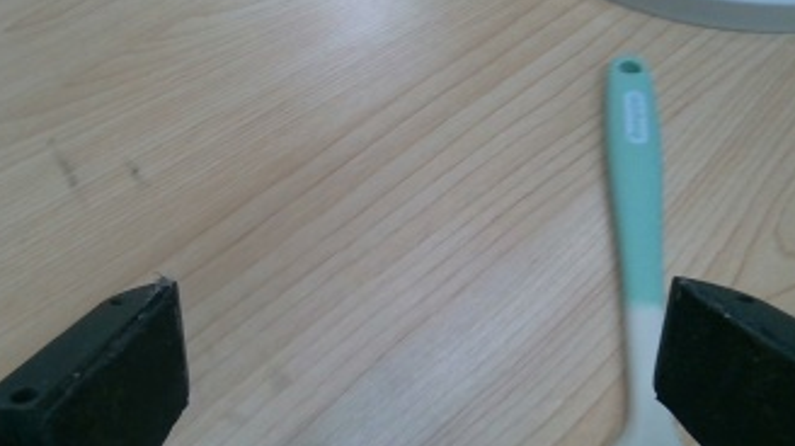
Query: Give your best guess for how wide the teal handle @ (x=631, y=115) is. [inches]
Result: 0.6in
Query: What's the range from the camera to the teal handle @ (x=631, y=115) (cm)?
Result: 18.3cm
